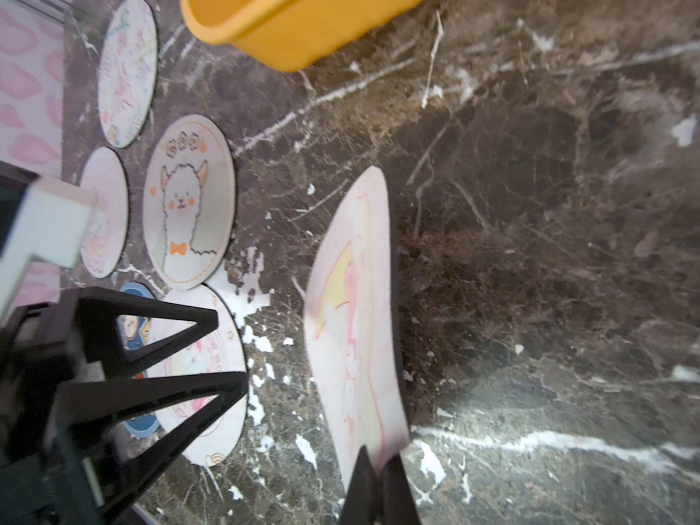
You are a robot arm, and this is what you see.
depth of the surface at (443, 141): 18.0 cm
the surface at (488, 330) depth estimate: 16.5 cm
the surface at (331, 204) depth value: 22.9 cm
